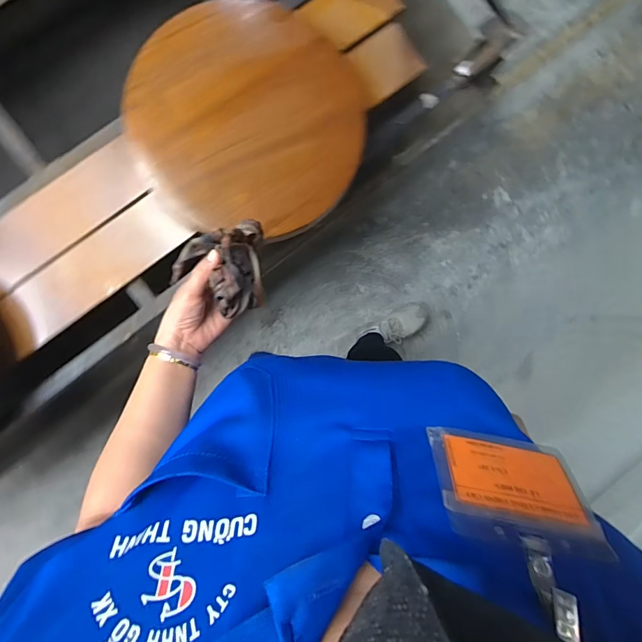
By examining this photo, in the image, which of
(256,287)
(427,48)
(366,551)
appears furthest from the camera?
(427,48)

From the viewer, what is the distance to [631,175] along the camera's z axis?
149.4 cm

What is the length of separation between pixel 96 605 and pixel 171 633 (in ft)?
0.14

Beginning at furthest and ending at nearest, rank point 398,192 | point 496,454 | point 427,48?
point 398,192 → point 427,48 → point 496,454

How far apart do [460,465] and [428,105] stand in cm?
82.1

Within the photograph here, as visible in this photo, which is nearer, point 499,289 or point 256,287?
point 256,287

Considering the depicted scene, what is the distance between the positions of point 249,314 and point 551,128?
1331mm

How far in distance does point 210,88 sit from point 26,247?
48.4 cm

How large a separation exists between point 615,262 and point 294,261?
45.80 inches

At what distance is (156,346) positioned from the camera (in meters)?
0.53

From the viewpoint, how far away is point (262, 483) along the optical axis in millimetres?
261

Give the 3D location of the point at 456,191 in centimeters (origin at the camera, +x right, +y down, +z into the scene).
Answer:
(50.2, -47.9, 153.0)

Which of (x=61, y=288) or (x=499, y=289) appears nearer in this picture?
(x=61, y=288)

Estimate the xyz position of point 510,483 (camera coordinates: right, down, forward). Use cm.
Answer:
(12.3, 10.5, 26.9)

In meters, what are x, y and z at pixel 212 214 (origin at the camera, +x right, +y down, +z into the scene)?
(-0.204, -0.200, 0.779)

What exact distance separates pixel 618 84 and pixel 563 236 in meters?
0.59

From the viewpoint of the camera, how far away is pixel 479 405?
34.0 centimetres

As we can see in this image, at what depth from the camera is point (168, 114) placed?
721 mm

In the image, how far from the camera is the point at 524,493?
26.4 cm

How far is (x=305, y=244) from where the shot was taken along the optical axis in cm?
147.3

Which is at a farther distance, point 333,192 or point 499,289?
point 499,289

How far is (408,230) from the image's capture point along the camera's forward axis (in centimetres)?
151.3

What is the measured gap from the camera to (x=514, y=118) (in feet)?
5.03
